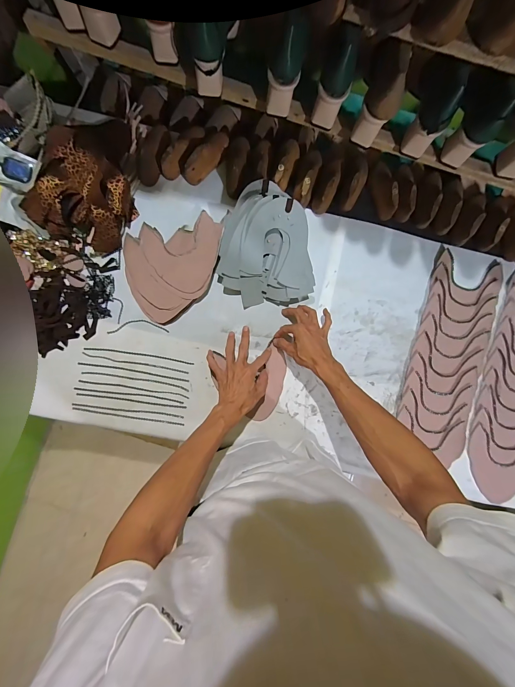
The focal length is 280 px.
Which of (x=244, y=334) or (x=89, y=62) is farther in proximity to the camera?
(x=89, y=62)

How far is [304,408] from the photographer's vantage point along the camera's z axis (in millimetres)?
641

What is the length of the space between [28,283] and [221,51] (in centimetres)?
58.3

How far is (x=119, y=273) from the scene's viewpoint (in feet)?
2.073

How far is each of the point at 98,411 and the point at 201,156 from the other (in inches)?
23.56

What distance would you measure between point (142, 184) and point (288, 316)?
0.445m

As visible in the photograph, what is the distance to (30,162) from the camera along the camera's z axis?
23.19 inches

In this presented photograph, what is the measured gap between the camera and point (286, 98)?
0.518 m

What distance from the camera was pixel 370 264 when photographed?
667mm

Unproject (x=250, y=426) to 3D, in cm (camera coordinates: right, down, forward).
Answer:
(-1.5, 18.3, 61.9)

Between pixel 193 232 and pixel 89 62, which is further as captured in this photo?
pixel 89 62

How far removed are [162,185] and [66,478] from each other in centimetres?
145.7

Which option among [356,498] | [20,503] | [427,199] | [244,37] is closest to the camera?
[356,498]

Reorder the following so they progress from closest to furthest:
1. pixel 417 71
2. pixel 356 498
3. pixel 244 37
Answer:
pixel 356 498 < pixel 417 71 < pixel 244 37

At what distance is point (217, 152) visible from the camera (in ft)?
2.071

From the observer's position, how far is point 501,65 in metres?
0.389

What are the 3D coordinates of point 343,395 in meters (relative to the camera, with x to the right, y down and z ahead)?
(0.145, 0.087, 0.474)

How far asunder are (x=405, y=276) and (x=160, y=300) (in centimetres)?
57.4

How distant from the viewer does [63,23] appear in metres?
0.523

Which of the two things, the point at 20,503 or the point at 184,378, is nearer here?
the point at 184,378

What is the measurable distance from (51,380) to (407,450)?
0.699 metres

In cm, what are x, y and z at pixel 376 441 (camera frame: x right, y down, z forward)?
(17.4, 14.4, 41.2)

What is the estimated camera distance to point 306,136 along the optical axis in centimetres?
68.4
